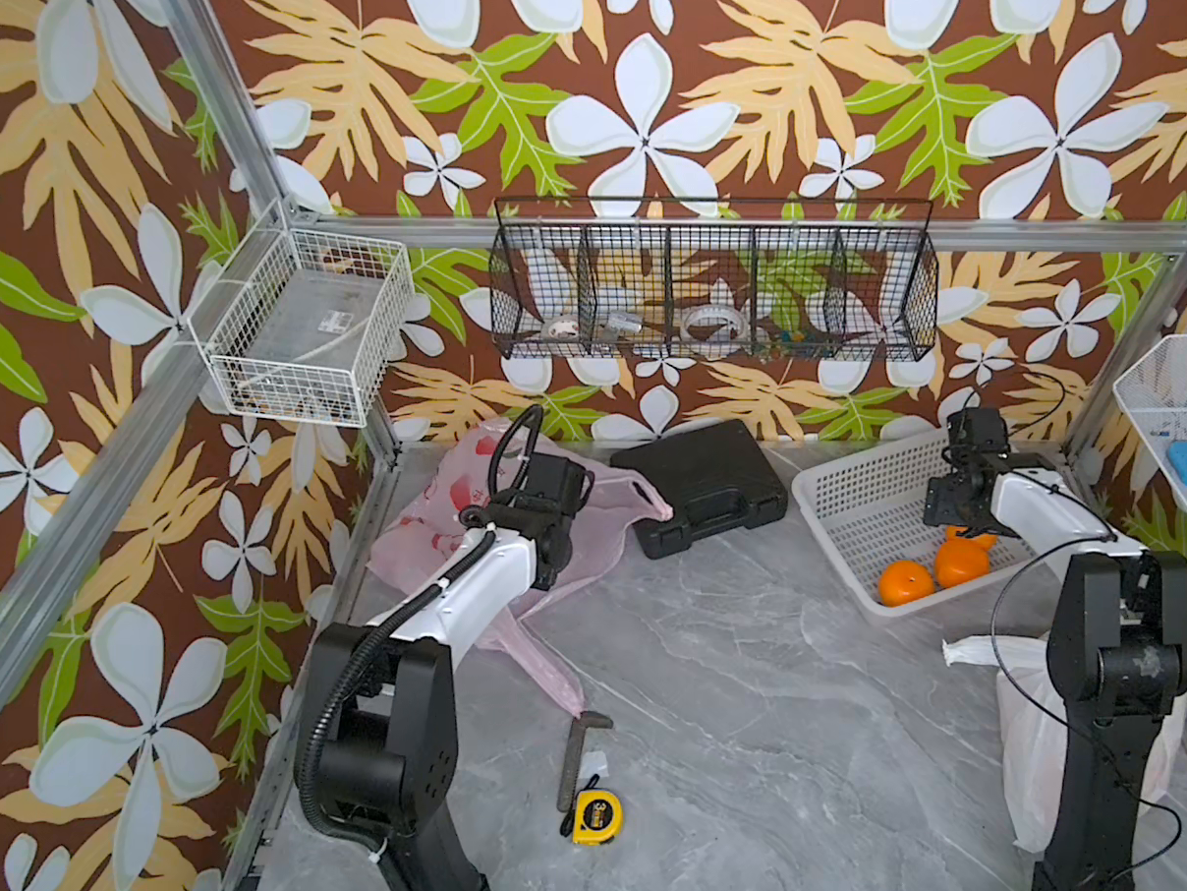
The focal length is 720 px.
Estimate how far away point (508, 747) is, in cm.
90.3
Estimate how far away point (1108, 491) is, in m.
1.19
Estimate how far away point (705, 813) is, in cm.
85.4
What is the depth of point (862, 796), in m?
0.87
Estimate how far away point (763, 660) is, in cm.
98.5
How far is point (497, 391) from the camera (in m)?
1.18
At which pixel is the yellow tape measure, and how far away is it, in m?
(598, 819), 0.823 m
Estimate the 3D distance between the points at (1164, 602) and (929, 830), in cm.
40.9
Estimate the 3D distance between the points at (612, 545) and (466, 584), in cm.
46.4
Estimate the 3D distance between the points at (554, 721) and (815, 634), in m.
0.37
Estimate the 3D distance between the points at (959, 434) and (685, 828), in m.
0.57
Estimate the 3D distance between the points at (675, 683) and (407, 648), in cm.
50.8
